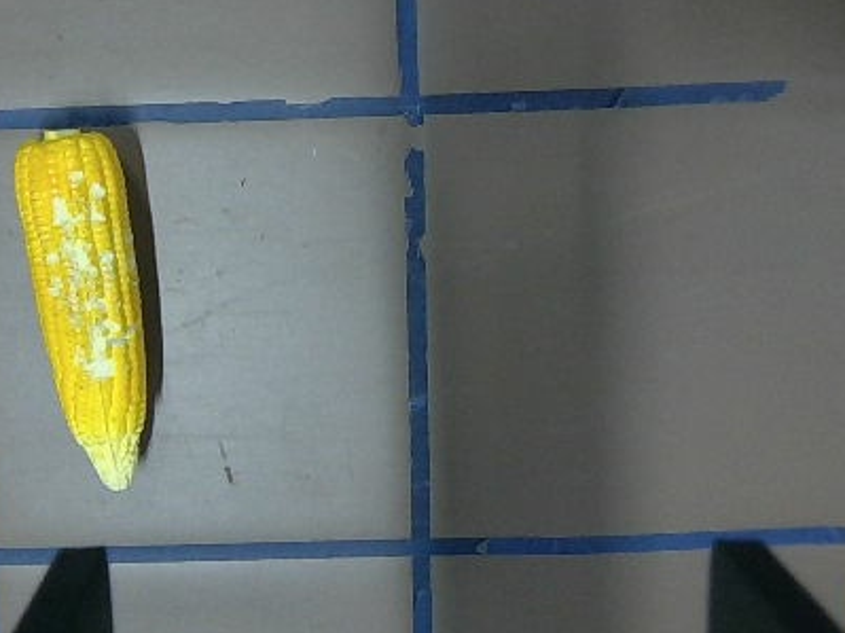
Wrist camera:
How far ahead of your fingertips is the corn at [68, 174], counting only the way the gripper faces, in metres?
0.295 metres
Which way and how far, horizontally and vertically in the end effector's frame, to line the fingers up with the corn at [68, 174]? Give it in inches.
5.2 inches to the left, 1.7 inches up
